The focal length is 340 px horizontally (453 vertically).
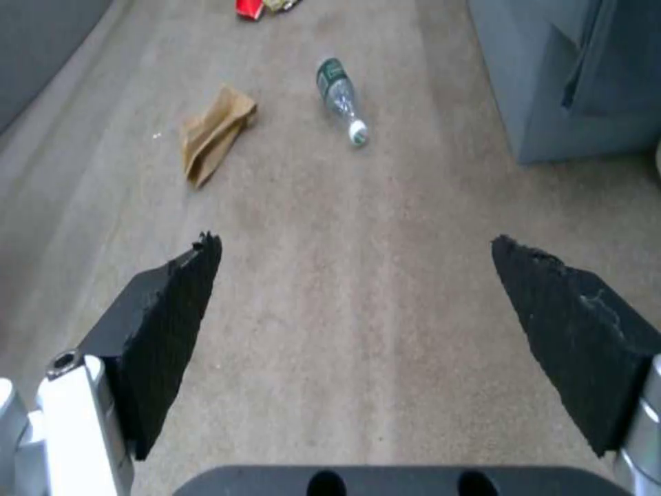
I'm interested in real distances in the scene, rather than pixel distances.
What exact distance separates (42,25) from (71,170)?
0.505m

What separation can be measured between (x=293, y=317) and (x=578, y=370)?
1.380 ft

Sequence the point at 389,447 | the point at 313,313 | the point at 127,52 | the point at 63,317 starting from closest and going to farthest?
the point at 389,447, the point at 313,313, the point at 63,317, the point at 127,52

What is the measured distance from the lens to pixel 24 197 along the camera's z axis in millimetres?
775

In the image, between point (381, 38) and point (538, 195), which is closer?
point (538, 195)

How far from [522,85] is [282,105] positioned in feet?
1.511

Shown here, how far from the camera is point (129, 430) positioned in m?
0.072

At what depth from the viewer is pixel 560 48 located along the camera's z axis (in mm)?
390

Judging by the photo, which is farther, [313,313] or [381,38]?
[381,38]

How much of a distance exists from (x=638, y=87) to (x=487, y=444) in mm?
330

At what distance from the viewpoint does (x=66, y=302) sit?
0.591 metres

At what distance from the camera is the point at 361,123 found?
1.964ft

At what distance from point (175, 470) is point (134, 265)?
303 millimetres

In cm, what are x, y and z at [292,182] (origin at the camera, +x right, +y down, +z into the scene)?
(-7.0, -9.1, 61.4)

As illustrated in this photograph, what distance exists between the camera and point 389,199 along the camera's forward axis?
549 millimetres

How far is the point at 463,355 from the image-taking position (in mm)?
413

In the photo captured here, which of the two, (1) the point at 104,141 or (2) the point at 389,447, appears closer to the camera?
(2) the point at 389,447

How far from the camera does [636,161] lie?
0.486m

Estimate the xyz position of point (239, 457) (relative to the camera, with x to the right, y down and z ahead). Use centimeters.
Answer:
(-11.4, 19.3, 41.1)

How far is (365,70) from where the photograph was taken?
2.378 feet

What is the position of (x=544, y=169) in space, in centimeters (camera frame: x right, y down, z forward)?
(32.8, -9.2, 51.2)

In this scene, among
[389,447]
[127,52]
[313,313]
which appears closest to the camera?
[389,447]

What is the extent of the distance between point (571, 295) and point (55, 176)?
1.013m
